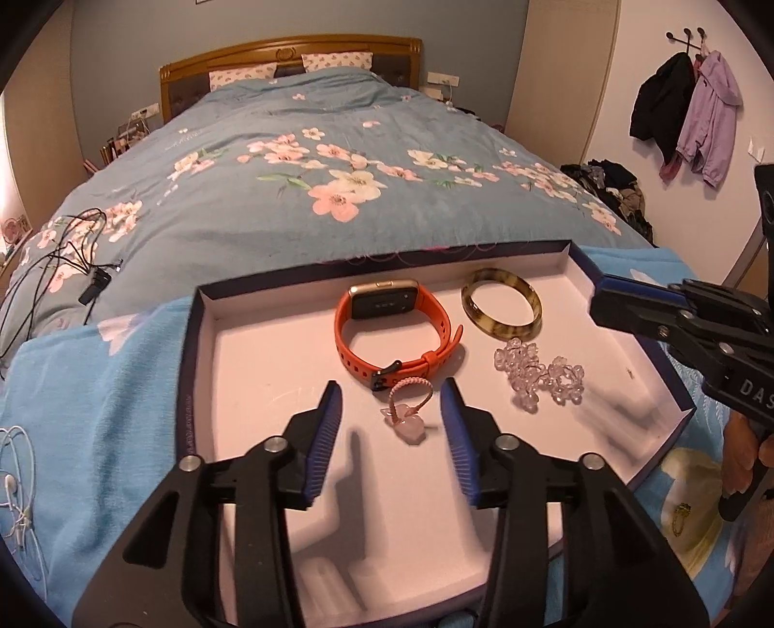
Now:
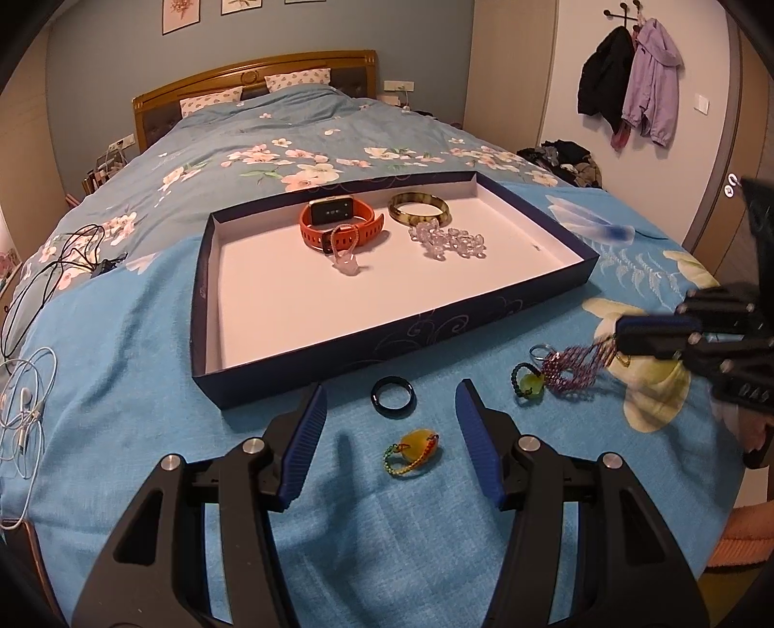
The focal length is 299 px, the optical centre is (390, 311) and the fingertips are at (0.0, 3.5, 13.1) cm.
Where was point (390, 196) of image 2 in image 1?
[465, 273]
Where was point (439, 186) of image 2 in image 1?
[524, 259]
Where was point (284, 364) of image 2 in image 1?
out of view
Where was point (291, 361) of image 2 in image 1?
out of view
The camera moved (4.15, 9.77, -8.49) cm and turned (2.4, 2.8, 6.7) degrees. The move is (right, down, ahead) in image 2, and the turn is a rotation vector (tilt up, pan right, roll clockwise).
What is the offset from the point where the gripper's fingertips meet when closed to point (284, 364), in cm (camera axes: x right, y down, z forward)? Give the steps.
Same point in image 1: out of view, so can't triangulate
Estimated depth: about 13.2 cm
Right of the camera: about -5.0 cm
Down from the camera: about 2.5 cm
Offset = (right, down, depth) - fingertips = (-5.0, 2.5, 13.2) - (0.0, 3.5, 13.1) = (-5.0, -1.0, 0.1) cm
Would the fingertips close on that exact spot? maybe
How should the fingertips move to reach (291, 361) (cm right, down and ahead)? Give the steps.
Same point in image 1: out of view, so can't triangulate
Estimated depth: about 13.3 cm
Right of the camera: about -4.6 cm
Down from the camera: about 2.4 cm
Offset = (right, down, depth) - fingertips = (-4.6, 2.4, 13.3) - (0.0, 3.5, 13.1) = (-4.6, -1.1, 0.2) cm
Would the fingertips close on that exact spot? maybe
